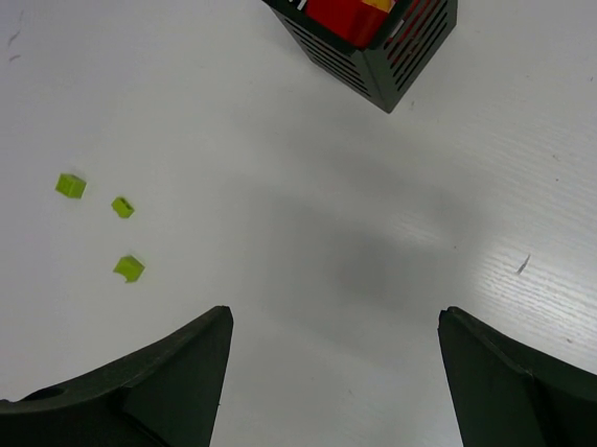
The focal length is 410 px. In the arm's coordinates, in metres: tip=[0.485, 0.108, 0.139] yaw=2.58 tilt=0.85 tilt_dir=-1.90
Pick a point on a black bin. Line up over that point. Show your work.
Black bin: pixel (382, 70)
Going straight down, the gripper lands at: (390, 279)
Error right in the image ≈ 0.006 m
Error up in the image ≈ 0.120 m
Image right, in the arm's axes = (cos(yaw), sin(yaw)) = (cos(2.58), sin(2.58)) = (-0.846, 0.533)
Image up, in the arm's axes = (-sin(yaw), cos(yaw)) = (-0.533, -0.846)
Move = error right × image right + error up × image up = 0.006 × (-0.846, 0.533) + 0.120 × (-0.533, -0.846) = (-0.069, -0.098) m
Goal = tip + move = (0.485, 0.108) + (-0.069, -0.098) = (0.416, 0.010) m
Distance to move = √((-0.069)² + (-0.098)²) = 0.120 m
Lined up before the move (within 0.02 m)? 0.120 ≥ 0.02, so no
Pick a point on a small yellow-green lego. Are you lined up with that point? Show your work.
Small yellow-green lego: pixel (73, 187)
Going straight down, the gripper lands at: (390, 279)
Error right in the image ≈ -0.269 m
Error up in the image ≈ 0.076 m
Image right, in the arm's axes = (cos(yaw), sin(yaw)) = (cos(2.58), sin(2.58)) = (-0.846, 0.533)
Image up, in the arm's axes = (-sin(yaw), cos(yaw)) = (-0.533, -0.846)
Move = error right × image right + error up × image up = -0.269 × (-0.846, 0.533) + 0.076 × (-0.533, -0.846) = (0.187, -0.208) m
Goal = tip + move = (0.485, 0.108) + (0.187, -0.208) = (0.672, -0.100) m
Distance to move = √(0.187² + (-0.208)²) = 0.280 m
Lined up (within 0.02 m)? 0.280 ≥ 0.02, so no
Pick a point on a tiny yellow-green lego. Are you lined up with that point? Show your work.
Tiny yellow-green lego: pixel (121, 206)
Going straight down, the gripper lands at: (390, 279)
Error right in the image ≈ -0.223 m
Error up in the image ≈ 0.058 m
Image right, in the arm's axes = (cos(yaw), sin(yaw)) = (cos(2.58), sin(2.58)) = (-0.846, 0.533)
Image up, in the arm's axes = (-sin(yaw), cos(yaw)) = (-0.533, -0.846)
Move = error right × image right + error up × image up = -0.223 × (-0.846, 0.533) + 0.058 × (-0.533, -0.846) = (0.158, -0.168) m
Goal = tip + move = (0.485, 0.108) + (0.158, -0.168) = (0.643, -0.060) m
Distance to move = √(0.158² + (-0.168)²) = 0.231 m
Lined up (within 0.02 m)? 0.231 ≥ 0.02, so no
